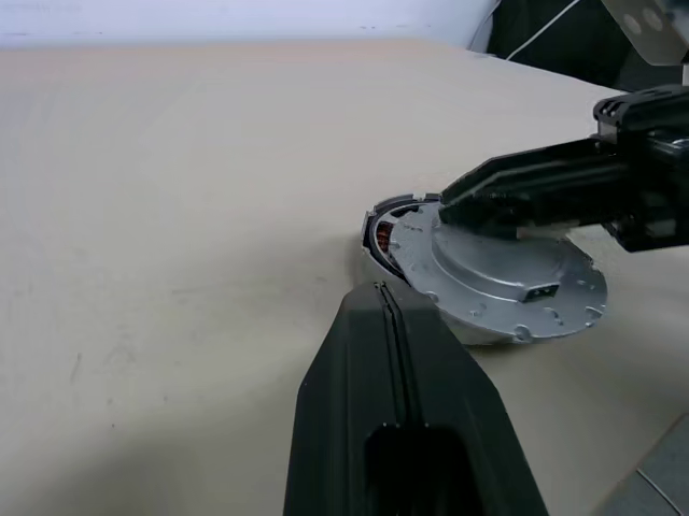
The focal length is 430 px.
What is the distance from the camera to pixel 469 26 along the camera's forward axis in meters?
0.910

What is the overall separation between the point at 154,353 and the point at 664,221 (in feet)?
0.662

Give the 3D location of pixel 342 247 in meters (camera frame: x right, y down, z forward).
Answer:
(-0.001, -0.007, 0.232)

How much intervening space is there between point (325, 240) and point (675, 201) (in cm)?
15.6

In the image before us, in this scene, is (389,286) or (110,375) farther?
(110,375)

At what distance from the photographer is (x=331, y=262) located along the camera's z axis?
0.724ft

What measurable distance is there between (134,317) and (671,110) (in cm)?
21.5

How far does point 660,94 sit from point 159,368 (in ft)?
0.676

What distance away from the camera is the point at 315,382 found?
6.7 centimetres

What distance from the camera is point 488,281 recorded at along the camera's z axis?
6.54 inches

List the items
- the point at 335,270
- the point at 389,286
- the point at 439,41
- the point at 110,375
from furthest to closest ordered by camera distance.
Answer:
the point at 439,41 > the point at 335,270 > the point at 110,375 > the point at 389,286

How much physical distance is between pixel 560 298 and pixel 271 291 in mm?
123

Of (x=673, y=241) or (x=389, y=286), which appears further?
(x=673, y=241)

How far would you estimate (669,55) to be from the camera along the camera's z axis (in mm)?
149

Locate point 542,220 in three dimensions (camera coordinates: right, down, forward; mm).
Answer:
(80, -16, 170)

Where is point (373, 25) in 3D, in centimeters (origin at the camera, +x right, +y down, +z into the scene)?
(5.5, -44.8, 79.8)

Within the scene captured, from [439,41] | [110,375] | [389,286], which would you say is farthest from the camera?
[439,41]

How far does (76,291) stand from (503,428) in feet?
0.610

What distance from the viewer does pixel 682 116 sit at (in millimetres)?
142

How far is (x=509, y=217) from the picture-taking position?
173 mm

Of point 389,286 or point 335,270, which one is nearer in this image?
point 389,286

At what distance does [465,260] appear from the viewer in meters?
0.172

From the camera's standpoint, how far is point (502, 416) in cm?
6.2
